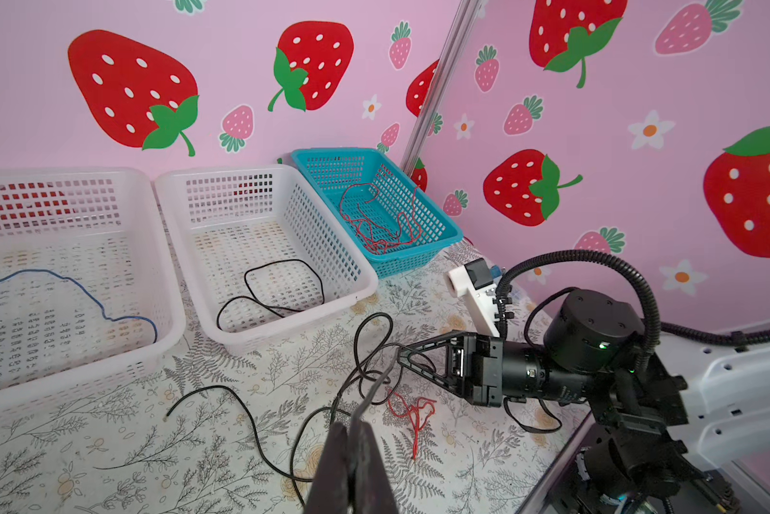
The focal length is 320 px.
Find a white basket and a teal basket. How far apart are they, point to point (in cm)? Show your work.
White basket: at (74, 222), depth ≈ 52.9 cm
Teal basket: at (334, 168), depth ≈ 81.2 cm
Difference across the image ≈ 43.6 cm
Depth difference = 81.2 - 52.9 = 28.3 cm
Total distance = sqrt(difference across the image^2 + depth difference^2) = sqrt(43.6^2 + 28.3^2) = 52.0 cm
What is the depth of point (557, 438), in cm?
52.6
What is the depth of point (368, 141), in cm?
90.2
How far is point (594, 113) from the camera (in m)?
0.642
